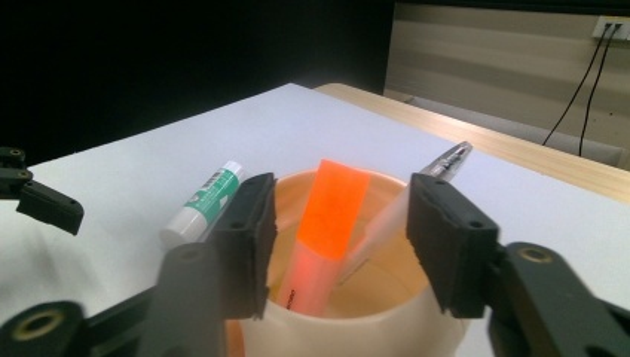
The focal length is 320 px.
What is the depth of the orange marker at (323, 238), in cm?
14.2
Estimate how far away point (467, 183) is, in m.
0.299
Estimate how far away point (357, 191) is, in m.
0.136
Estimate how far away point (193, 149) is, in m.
0.381
